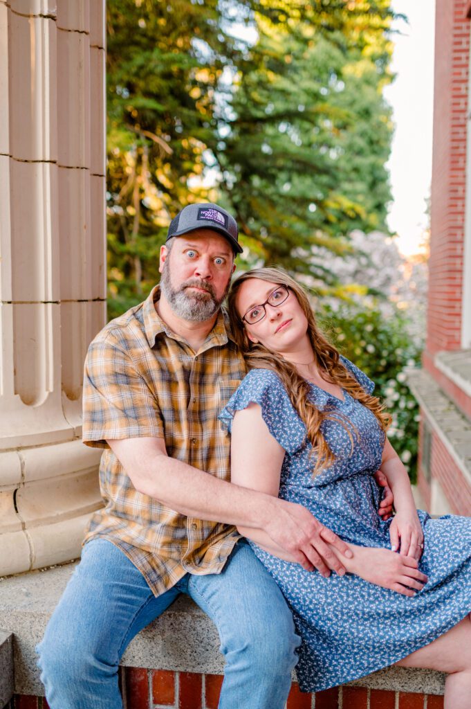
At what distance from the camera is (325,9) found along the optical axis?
9.48m

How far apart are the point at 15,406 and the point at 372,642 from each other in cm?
153

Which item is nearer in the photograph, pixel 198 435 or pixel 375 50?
pixel 198 435

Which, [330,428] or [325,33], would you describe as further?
[325,33]

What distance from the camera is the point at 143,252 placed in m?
9.40

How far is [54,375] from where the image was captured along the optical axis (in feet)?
9.01

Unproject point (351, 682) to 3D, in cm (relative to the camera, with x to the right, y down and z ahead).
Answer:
(37, 104, 221)

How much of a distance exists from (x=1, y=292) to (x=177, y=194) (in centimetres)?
795

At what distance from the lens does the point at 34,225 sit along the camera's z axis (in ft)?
8.71

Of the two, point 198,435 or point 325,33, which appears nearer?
point 198,435

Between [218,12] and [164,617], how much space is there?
8360mm

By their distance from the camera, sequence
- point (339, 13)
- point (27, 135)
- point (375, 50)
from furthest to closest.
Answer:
point (375, 50), point (339, 13), point (27, 135)

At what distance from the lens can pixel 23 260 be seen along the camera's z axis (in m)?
2.64

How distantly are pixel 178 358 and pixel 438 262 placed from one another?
716cm

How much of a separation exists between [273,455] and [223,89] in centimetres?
952

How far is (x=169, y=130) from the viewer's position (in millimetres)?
9945

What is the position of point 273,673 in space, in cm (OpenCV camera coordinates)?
(11, 88, 192)

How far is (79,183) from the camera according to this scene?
2.82 m

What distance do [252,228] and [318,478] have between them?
368 inches

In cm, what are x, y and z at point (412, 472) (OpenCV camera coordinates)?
(284, 189, 1117)

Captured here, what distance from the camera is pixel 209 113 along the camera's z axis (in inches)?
416

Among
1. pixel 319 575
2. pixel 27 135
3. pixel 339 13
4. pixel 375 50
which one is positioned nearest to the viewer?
pixel 319 575

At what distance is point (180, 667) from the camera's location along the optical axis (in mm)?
2289
